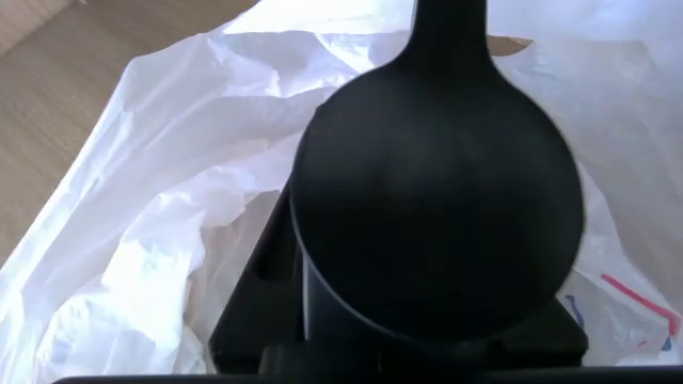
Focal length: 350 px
The bag at <160, 235> lies at roughly 147mm from the camera.
The z-distance from the camera to the spot at <631, 154> is 209mm.
The camera is separated from the spot at <124, 310> by 153mm.
Comparing the spot at <20, 114> and the spot at <222, 262>, the smaller distance from the camera belongs to the spot at <222, 262>.
The camera depth at the spot at <115, 342> is 159mm.
Along the camera's viewing axis, the spot at <219, 276> is 171mm out.
The camera's distance to the spot at <146, 246> comes out to 145mm.
